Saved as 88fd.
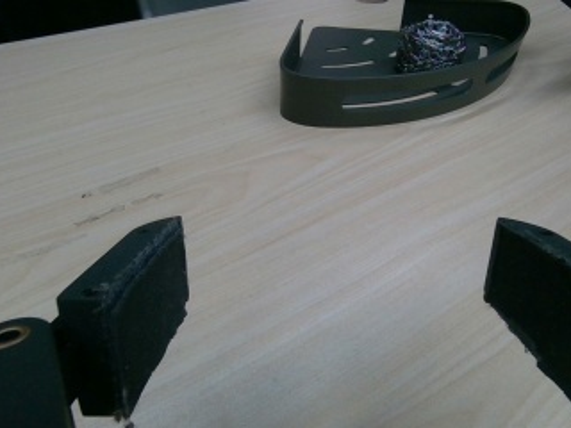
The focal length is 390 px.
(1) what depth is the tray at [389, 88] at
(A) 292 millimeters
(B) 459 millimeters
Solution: (A) 292 millimeters
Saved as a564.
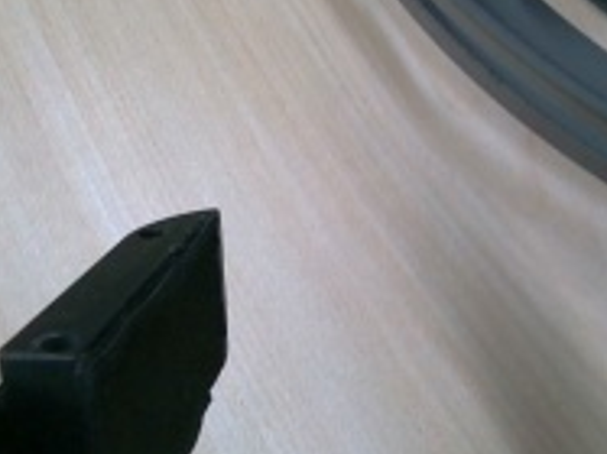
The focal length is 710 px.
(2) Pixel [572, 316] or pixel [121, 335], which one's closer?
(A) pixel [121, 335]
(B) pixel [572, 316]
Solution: (A) pixel [121, 335]
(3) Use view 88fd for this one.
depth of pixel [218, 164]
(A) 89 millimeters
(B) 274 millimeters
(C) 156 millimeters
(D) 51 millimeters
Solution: (B) 274 millimeters
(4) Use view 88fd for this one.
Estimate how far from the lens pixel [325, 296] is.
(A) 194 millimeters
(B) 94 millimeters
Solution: (A) 194 millimeters
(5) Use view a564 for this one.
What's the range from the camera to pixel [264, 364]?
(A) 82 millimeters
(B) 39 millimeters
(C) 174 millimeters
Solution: (C) 174 millimeters
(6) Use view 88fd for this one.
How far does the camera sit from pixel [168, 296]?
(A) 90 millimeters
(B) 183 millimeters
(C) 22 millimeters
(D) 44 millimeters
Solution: (A) 90 millimeters
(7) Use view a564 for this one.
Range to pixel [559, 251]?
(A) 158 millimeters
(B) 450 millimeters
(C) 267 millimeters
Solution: (A) 158 millimeters
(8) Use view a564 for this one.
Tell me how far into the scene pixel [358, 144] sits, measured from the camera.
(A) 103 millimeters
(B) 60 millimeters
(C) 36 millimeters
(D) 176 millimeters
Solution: (D) 176 millimeters
